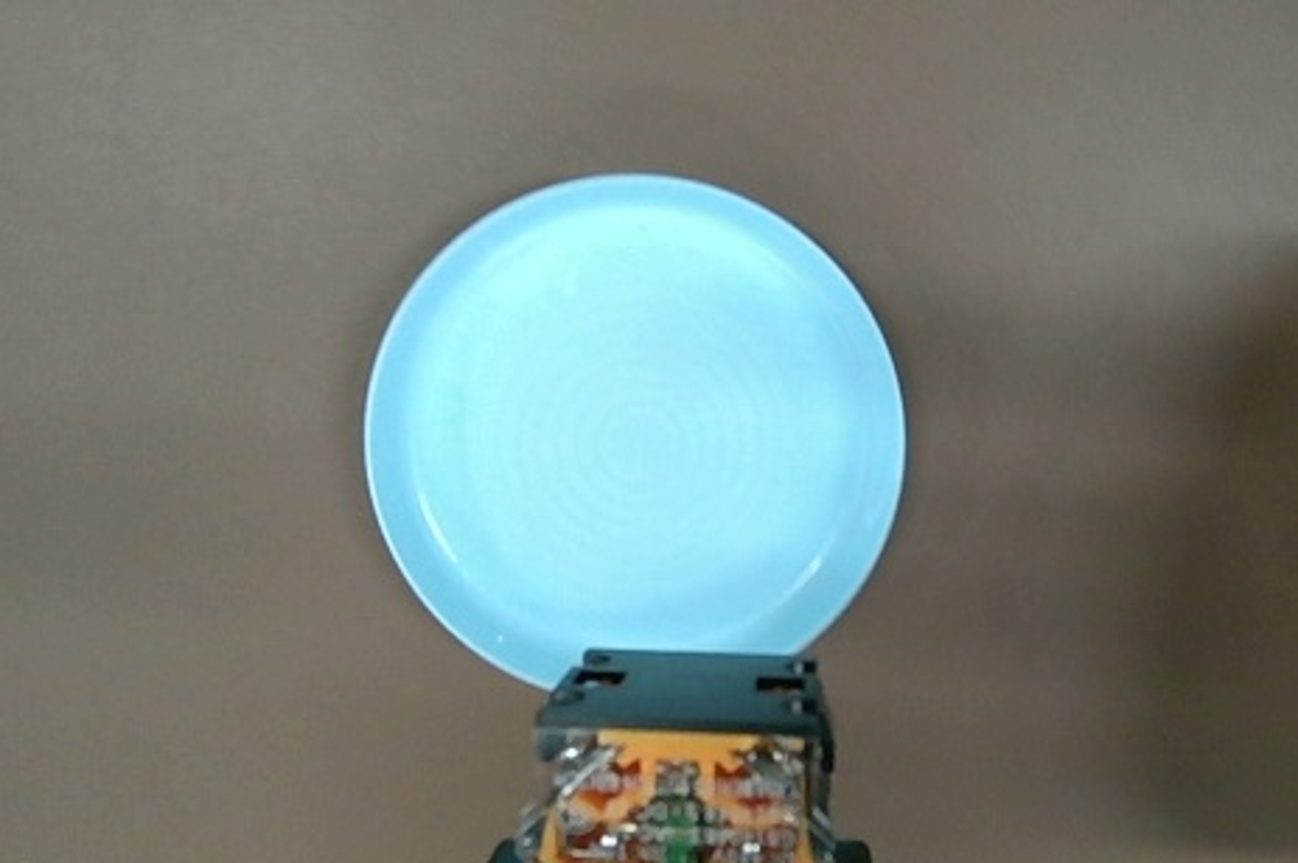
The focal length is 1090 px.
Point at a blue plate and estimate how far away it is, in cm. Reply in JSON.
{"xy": [637, 432], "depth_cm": 38.7}
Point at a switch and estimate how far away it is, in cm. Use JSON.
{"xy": [679, 819], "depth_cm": 13.0}
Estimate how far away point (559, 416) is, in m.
0.384
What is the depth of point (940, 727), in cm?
43.9
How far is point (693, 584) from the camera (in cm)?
40.5
